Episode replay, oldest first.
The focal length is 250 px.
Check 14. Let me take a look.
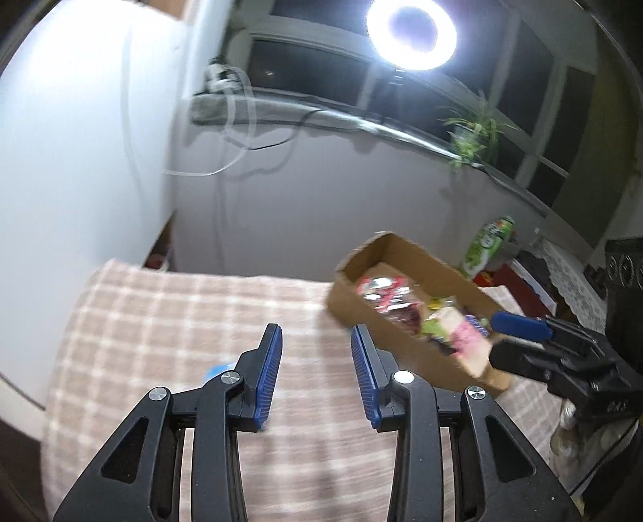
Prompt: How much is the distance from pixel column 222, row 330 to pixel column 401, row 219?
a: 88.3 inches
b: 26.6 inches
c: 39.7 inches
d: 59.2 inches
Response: b: 26.6 inches

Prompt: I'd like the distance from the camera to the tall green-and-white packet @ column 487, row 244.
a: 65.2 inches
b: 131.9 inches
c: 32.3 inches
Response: c: 32.3 inches

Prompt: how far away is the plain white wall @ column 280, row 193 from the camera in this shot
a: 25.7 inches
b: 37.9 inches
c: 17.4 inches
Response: a: 25.7 inches

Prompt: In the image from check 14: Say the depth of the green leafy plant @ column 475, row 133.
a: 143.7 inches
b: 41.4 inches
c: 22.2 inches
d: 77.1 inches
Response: c: 22.2 inches

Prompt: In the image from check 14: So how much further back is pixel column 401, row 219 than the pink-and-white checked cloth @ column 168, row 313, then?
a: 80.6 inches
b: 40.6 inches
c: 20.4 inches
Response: c: 20.4 inches

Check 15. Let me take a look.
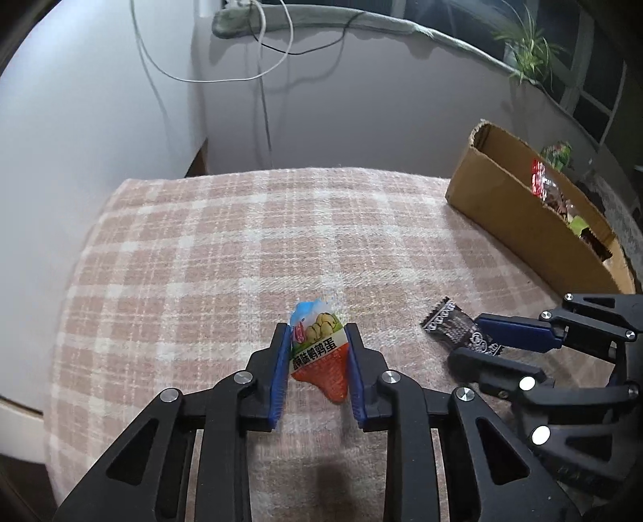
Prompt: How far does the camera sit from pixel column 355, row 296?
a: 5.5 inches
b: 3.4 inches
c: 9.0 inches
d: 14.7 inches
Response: a: 5.5 inches

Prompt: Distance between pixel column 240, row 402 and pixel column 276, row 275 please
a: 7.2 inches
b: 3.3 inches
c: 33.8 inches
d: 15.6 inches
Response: b: 3.3 inches

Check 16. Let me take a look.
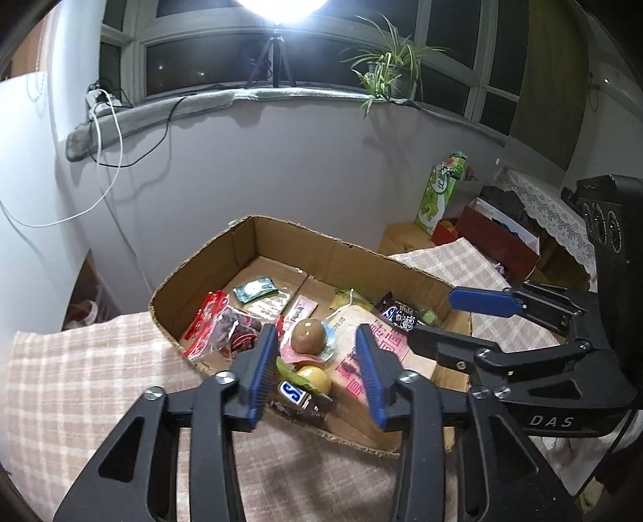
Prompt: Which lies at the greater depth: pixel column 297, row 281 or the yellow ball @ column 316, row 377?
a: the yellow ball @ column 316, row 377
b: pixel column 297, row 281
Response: b: pixel column 297, row 281

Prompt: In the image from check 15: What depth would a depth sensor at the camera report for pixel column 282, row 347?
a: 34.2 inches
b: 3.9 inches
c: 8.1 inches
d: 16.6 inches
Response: b: 3.9 inches

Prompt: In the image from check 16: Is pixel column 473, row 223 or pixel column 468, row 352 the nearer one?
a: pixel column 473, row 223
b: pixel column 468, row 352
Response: b: pixel column 468, row 352

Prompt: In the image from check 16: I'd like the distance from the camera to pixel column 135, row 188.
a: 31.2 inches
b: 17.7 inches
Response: b: 17.7 inches

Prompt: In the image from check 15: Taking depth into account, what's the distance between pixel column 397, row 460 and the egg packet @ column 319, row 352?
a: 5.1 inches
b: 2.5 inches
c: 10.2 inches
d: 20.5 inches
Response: b: 2.5 inches

